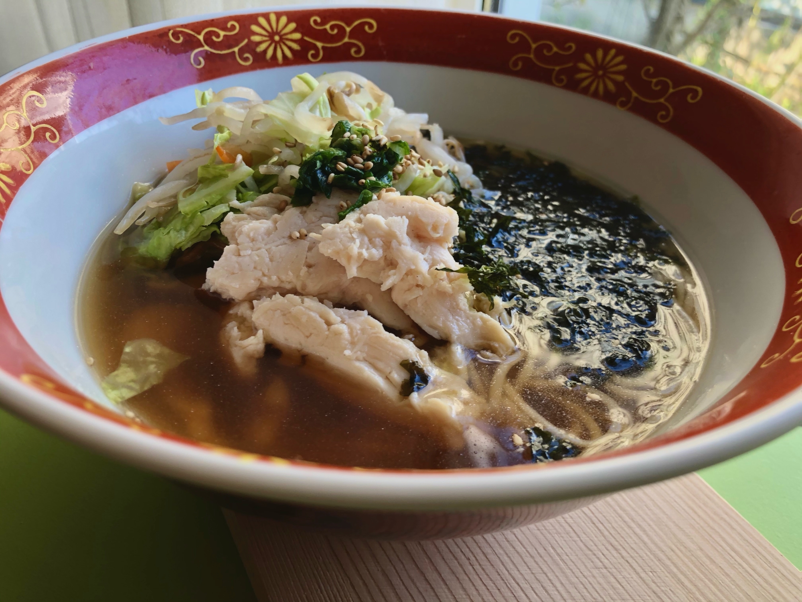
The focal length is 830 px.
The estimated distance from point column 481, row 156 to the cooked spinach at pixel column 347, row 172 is 73 mm.
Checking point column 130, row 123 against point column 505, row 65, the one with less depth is point column 130, row 123.
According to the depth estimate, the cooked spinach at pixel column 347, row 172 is 208 mm from the camera.
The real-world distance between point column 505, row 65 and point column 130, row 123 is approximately 118 mm.
